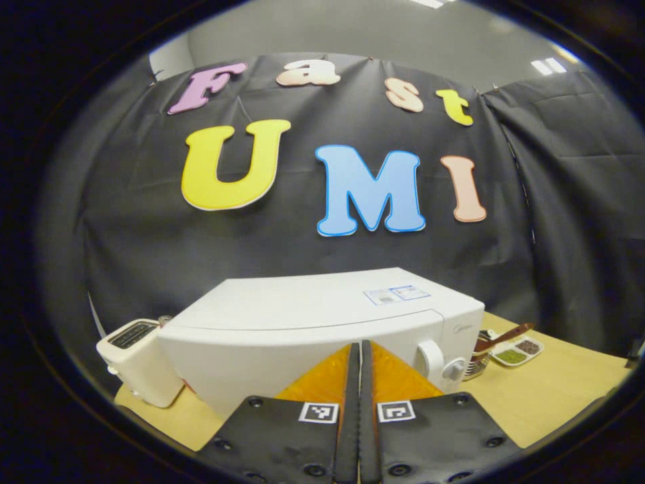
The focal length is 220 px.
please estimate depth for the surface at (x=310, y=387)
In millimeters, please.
Close to 86 millimeters.

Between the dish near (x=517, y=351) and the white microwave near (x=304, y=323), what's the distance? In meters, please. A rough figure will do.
Around 0.57 meters.

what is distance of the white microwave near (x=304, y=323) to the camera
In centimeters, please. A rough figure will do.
The camera is 22 centimeters from the white microwave near (x=304, y=323).

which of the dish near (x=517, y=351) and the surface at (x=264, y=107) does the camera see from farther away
My answer is the surface at (x=264, y=107).

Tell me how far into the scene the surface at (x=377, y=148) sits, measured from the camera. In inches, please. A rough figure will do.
Maybe 25 inches.

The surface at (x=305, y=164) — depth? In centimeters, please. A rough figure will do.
Estimated at 61 centimeters.

